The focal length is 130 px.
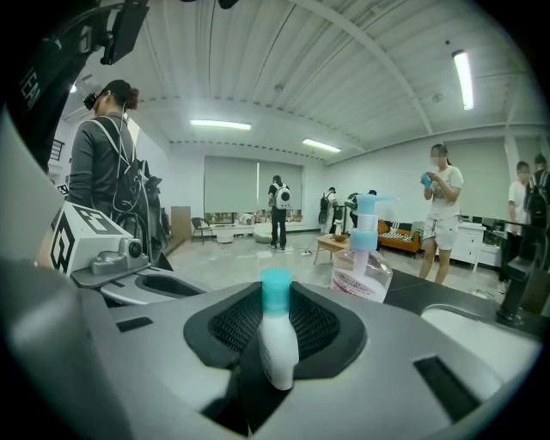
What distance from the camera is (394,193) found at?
8.487ft

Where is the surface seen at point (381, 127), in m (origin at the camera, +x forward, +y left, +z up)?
(2.091, -2.376, 2.099)

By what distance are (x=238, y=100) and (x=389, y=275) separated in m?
2.86

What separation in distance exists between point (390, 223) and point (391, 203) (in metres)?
0.54

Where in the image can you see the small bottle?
(278,348)

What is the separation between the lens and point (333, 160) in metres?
4.25

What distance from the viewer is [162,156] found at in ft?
8.81

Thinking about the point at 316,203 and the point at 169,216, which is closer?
the point at 169,216

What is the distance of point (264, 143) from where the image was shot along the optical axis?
11.711ft

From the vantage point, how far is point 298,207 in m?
4.74

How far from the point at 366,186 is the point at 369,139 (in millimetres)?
1335

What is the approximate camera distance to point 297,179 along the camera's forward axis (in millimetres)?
4568

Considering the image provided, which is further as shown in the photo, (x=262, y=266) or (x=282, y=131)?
(x=282, y=131)

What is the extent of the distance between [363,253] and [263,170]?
14.426 ft

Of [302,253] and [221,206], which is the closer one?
[302,253]

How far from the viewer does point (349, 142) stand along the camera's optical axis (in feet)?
9.11

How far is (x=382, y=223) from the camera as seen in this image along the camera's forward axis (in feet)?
8.98

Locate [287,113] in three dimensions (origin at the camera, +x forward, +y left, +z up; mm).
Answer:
(2137, -215, 2117)
